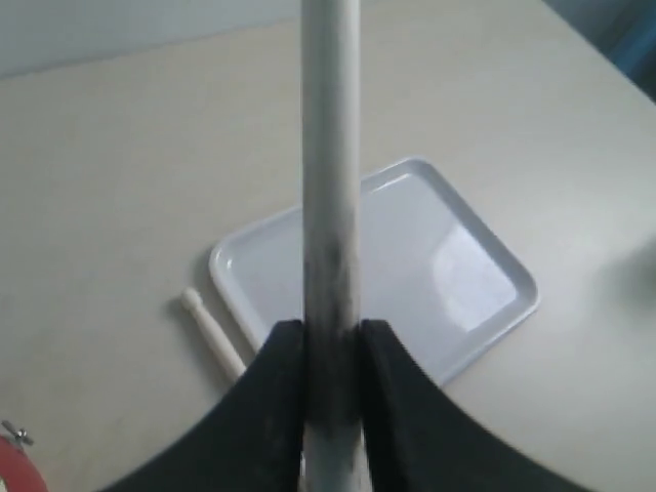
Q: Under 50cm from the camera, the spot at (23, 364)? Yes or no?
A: Yes.
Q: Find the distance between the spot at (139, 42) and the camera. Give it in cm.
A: 52.6cm.
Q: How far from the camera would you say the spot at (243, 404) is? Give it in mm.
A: 80mm.
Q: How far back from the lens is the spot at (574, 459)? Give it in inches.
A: 15.6in.
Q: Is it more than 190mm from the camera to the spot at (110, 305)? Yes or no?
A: Yes.
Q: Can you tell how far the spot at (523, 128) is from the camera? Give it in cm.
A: 60.8cm.
